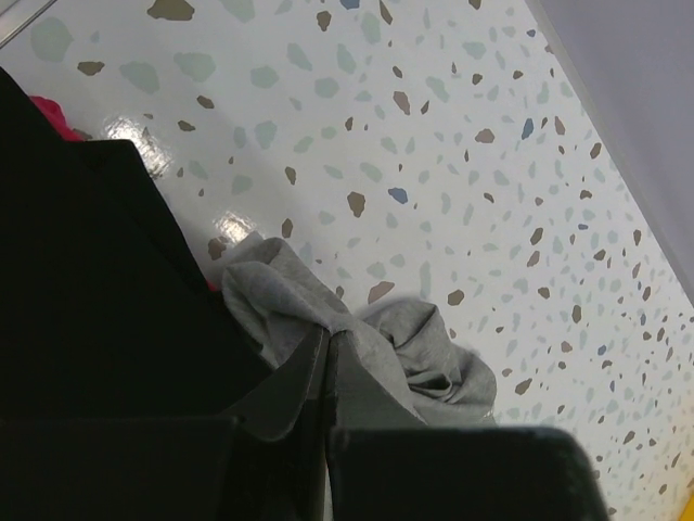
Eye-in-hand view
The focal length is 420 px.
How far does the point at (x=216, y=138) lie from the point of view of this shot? Roughly 0.275 metres.
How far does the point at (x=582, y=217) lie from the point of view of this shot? Roughly 0.444 metres.
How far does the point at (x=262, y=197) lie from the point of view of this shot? Roughly 0.293 metres.
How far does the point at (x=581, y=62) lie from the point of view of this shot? Roughly 0.413 metres.
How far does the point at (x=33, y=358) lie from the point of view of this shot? Roughly 0.182 metres.
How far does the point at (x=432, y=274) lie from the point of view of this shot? Roughly 0.366 metres.
